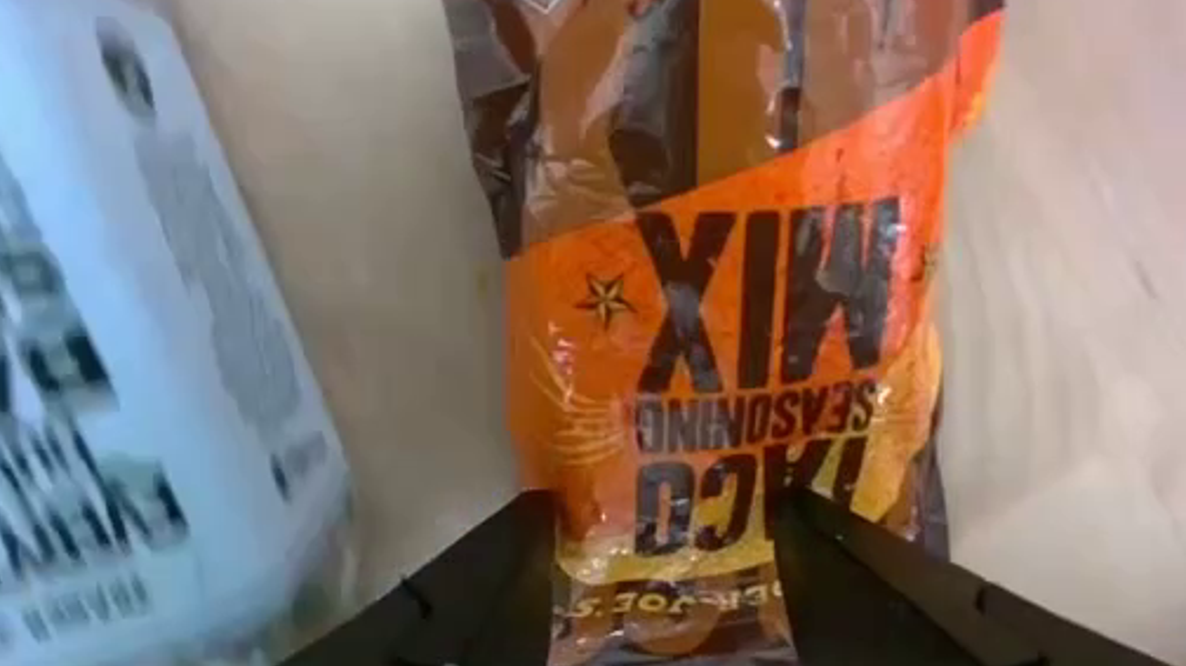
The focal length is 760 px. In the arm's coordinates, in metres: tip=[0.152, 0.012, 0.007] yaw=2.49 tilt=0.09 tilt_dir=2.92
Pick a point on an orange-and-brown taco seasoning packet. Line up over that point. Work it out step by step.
Orange-and-brown taco seasoning packet: pixel (740, 363)
Where the gripper would land: (663, 518)
Offset right in the picture ≈ 0.006 m
Offset up in the picture ≈ 0.026 m
Picture right, in the arm's axes = (cos(yaw), sin(yaw)) = (cos(2.49), sin(2.49)) = (-0.795, 0.606)
Picture up, in the arm's axes = (-sin(yaw), cos(yaw)) = (-0.606, -0.795)
Move = offset right × picture right + offset up × picture up = 0.006 × (-0.795, 0.606) + 0.026 × (-0.606, -0.795) = (-0.021, -0.017) m
New position = tip + move = (0.152, 0.012) + (-0.021, -0.017) = (0.131, -0.005) m
Length of the move = √((-0.021)² + (-0.017)²) = 0.027 m
Lined up to begin with (within 0.02 m)? 0.027 ≥ 0.02, so no
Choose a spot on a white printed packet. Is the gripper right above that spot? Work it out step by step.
White printed packet: pixel (45, 363)
Where the gripper would land: (663, 518)
Offset right in the picture ≈ -0.062 m
Offset up in the picture ≈ 0.033 m
Picture right, in the arm's axes = (cos(yaw), sin(yaw)) = (cos(2.49), sin(2.49)) = (-0.795, 0.606)
Picture up, in the arm's axes = (-sin(yaw), cos(yaw)) = (-0.606, -0.795)
Move = offset right × picture right + offset up × picture up = -0.062 × (-0.795, 0.606) + 0.033 × (-0.606, -0.795) = (0.029, -0.064) m
New position = tip + move = (0.152, 0.012) + (0.029, -0.064) = (0.181, -0.052) m
Length of the move = √(0.029² + (-0.064)²) = 0.070 m
Lined up (within 0.02 m)? 0.070 ≥ 0.02, so no
